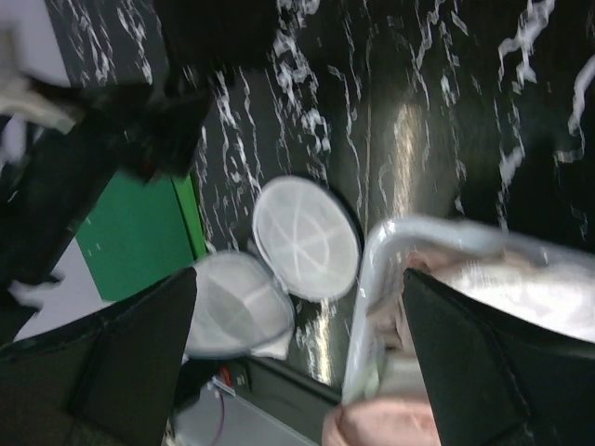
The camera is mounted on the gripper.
Input: Lateral offset direction of the laundry bag at (232, 307) relative to the TCP: left or right?
Output: Left
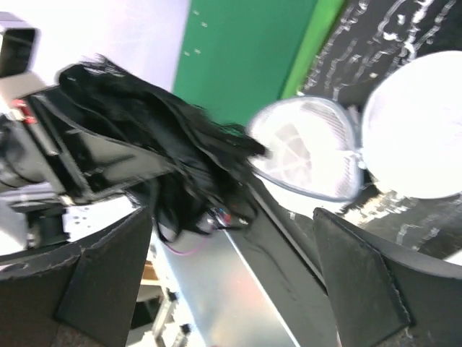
Input: Lateral offset direction of the bag at (162, 119) relative to the TCP: left or right?
Output: Left
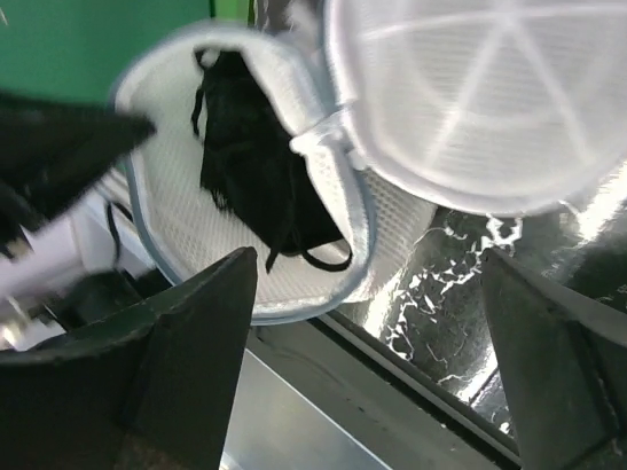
Input: Lateral offset direction of the bra at (247, 149) relative to the TCP: left or right?
Output: Left
